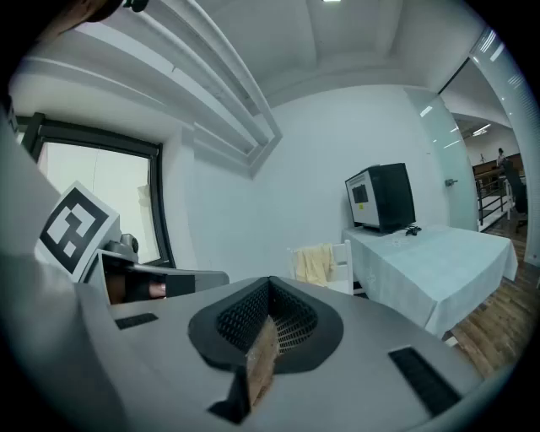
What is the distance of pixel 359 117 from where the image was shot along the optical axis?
1.103 m

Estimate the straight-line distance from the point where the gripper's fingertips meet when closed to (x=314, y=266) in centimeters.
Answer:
61.4

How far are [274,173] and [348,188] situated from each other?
2.812 feet

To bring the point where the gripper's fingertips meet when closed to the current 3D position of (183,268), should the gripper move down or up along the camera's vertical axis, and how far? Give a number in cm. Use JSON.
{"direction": "down", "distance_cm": 28.5}

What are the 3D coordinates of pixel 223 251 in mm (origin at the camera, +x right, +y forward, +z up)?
(-353, 904, -274)

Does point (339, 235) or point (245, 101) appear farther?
point (245, 101)

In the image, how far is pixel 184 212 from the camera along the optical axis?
25.21 inches

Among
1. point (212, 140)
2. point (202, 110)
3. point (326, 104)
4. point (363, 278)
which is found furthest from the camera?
point (326, 104)

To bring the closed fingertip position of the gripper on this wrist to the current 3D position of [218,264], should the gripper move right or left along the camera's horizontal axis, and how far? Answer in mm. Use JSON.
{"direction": "left", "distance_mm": 358}

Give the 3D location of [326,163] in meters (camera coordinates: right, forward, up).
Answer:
(0.637, 1.295, 0.586)

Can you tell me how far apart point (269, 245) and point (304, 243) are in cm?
43.2

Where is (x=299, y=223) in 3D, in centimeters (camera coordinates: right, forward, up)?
(34.5, 144.1, -8.9)

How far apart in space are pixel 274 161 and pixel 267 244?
3.427 feet

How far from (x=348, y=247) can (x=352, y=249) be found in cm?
45.6

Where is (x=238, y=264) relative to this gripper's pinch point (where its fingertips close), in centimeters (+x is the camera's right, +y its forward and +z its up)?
(-26.2, 91.3, -36.3)

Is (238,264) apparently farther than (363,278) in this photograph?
Yes

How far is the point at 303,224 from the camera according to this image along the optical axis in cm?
143.0

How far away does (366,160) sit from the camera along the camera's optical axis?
1134mm

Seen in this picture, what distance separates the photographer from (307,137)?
4.423 feet

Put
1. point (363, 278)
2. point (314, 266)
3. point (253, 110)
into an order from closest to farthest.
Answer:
point (314, 266), point (363, 278), point (253, 110)

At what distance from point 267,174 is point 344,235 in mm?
1143

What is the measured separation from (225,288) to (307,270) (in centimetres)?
65.5

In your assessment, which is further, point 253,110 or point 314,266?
point 253,110

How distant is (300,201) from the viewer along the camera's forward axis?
1.427 metres

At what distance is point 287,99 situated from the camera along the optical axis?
1395 millimetres

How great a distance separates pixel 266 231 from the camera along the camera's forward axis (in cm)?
158.4

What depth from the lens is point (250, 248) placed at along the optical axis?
4.060 feet
